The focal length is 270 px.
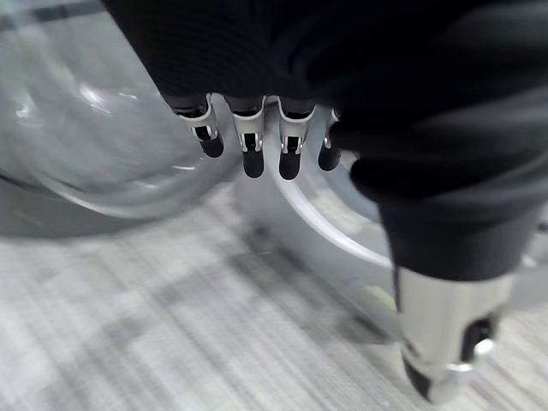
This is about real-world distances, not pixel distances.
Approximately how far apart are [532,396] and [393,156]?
889 millimetres

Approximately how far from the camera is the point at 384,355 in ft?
1.945

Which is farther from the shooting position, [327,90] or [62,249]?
[62,249]

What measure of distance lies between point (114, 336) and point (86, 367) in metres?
0.062

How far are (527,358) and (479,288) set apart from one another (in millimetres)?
882

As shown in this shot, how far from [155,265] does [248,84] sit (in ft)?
1.991

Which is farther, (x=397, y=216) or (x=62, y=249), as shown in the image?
(x=62, y=249)

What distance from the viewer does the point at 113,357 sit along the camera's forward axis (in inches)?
19.40

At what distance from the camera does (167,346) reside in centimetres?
52.0

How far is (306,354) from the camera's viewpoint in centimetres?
56.2

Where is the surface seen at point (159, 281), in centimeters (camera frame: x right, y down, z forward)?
(-26.2, 13.1, 58.5)

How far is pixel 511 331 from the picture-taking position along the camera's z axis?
69.0cm

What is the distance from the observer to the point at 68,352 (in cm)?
48.1

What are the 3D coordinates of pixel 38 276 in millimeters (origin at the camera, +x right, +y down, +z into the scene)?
(-487, 112, 538)

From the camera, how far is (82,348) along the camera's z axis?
1.608ft

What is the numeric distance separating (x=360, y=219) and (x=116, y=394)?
0.524m

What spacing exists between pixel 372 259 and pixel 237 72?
0.472 m

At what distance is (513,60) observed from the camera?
0.046 meters

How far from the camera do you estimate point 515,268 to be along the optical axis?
65 mm

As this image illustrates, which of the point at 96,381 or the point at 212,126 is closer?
the point at 212,126

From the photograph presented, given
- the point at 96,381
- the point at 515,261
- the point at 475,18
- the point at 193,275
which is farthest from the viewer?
the point at 193,275

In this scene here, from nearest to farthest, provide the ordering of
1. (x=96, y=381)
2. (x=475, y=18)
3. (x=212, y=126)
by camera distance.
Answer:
(x=475, y=18) < (x=212, y=126) < (x=96, y=381)

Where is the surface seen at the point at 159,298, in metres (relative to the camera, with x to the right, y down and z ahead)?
(-0.253, 0.163, 0.566)
